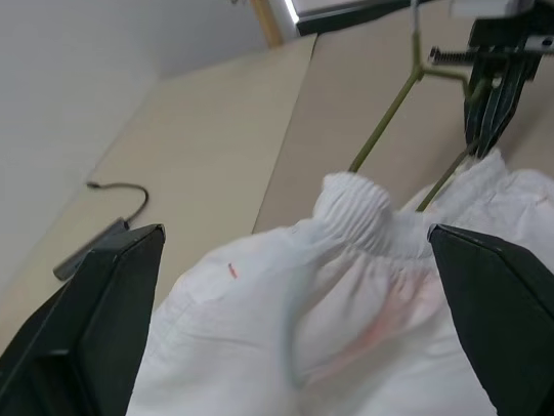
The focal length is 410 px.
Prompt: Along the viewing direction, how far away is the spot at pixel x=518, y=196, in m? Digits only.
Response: 0.316

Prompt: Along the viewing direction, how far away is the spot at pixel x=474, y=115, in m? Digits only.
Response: 0.346

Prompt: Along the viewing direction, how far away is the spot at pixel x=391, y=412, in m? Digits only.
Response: 0.265

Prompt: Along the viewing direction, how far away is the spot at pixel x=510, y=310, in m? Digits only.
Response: 0.075

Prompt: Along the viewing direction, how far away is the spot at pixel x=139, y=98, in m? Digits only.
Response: 0.846

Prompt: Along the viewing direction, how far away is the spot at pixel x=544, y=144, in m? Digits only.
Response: 0.370

